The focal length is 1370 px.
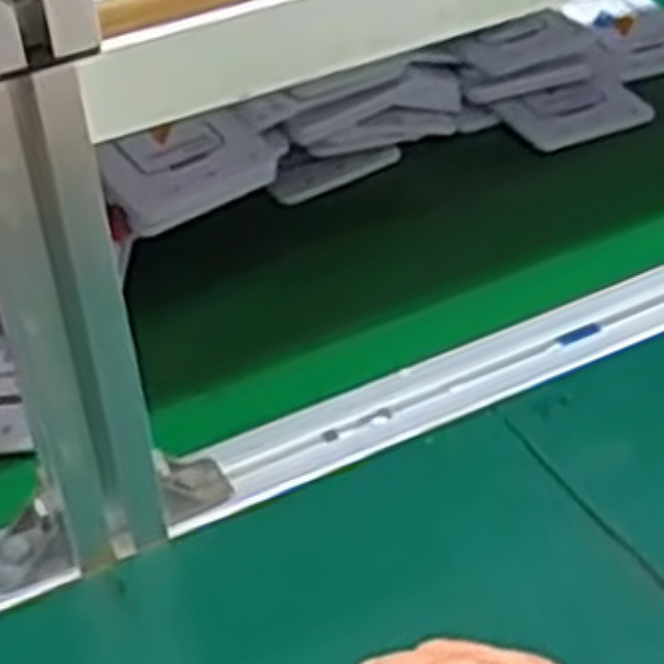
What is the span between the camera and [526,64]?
2.886ft

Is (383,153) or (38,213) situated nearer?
(38,213)

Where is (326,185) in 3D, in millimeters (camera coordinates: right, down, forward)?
(-4, -89, 826)

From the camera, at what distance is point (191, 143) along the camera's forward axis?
75.4 centimetres

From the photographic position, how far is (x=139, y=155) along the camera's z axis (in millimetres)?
756

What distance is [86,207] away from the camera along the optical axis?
49.2 centimetres

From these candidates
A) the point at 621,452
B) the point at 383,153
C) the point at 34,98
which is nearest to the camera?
the point at 34,98

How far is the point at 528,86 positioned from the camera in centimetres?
88.6

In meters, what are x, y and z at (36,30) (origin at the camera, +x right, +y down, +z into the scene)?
(-0.088, -0.089, 0.401)

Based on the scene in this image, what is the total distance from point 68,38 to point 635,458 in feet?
1.096

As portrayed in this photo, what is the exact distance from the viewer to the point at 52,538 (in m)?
0.583

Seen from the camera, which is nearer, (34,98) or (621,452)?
(34,98)

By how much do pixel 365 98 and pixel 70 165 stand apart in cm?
36.2

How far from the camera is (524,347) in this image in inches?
27.04

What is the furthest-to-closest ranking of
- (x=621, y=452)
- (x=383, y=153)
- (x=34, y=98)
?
(x=383, y=153), (x=621, y=452), (x=34, y=98)

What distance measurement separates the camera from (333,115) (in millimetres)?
803

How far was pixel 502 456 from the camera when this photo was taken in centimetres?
62.0

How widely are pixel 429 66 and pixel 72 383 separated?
0.402 meters

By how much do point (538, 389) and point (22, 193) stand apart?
27.8 centimetres

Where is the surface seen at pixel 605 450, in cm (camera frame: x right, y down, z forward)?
(12.3, 5.3, 62.1)

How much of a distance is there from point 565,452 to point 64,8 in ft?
1.063

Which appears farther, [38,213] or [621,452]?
[621,452]

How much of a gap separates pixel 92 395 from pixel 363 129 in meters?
0.338
